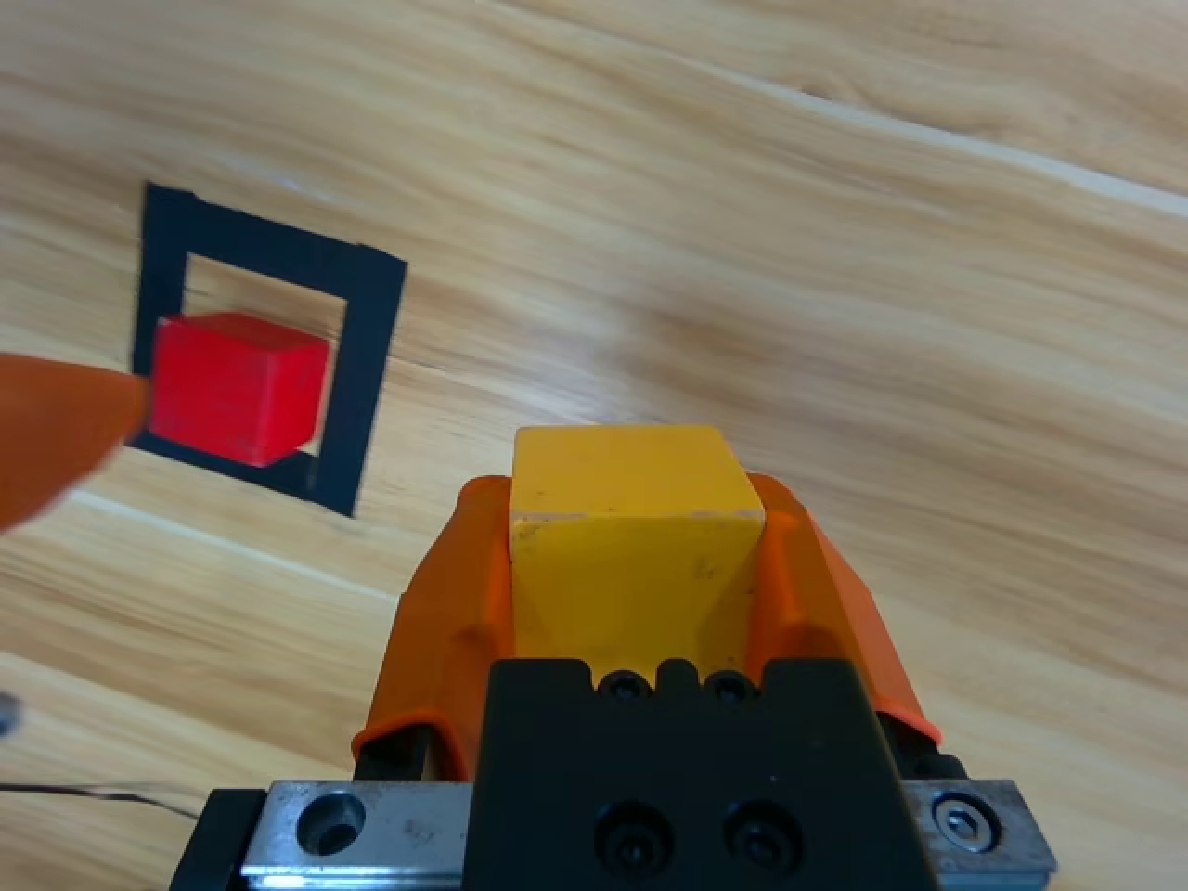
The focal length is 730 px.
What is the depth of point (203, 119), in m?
0.254
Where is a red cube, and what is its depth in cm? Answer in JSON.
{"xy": [234, 387], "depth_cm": 23.5}
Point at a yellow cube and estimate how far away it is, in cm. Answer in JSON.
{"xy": [632, 529], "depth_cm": 12.2}
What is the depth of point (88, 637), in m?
0.320
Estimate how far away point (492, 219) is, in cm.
25.0
